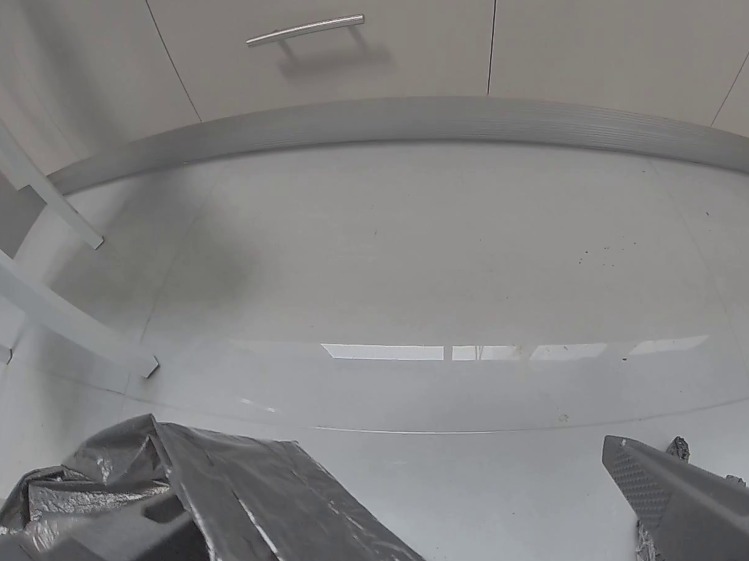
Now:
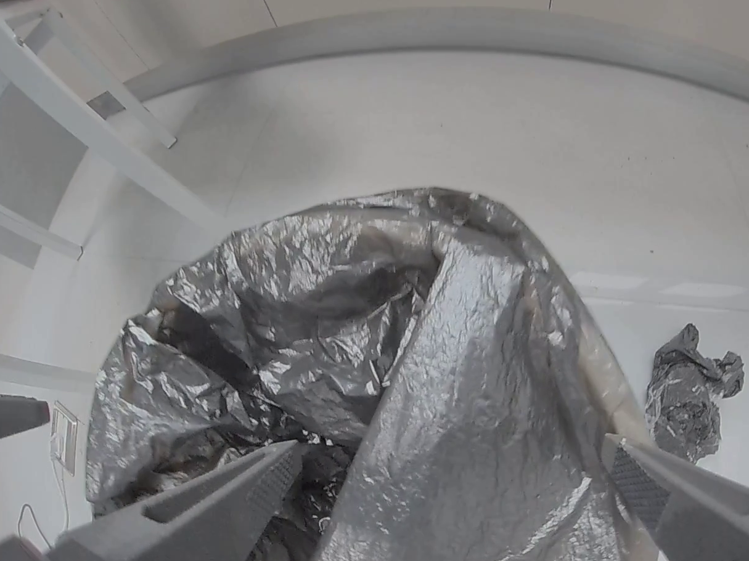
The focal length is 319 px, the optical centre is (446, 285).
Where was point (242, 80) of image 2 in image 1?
[173, 176]
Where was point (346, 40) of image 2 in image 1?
[277, 134]
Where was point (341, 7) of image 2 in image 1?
[267, 100]
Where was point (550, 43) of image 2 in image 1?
[492, 129]
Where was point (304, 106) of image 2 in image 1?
[230, 210]
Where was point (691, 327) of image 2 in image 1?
[679, 441]
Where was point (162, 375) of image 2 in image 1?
moved
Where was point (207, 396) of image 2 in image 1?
moved
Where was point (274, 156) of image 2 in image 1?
[195, 268]
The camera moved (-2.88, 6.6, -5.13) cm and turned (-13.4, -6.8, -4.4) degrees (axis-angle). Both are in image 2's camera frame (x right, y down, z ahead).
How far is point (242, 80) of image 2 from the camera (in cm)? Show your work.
In image 1: (173, 176)
Lens distortion: too large to triangulate
Depth ≈ 55.0 cm
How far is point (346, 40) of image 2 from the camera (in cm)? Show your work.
In image 1: (277, 134)
Lens distortion: too large to triangulate
Depth ≈ 50.5 cm
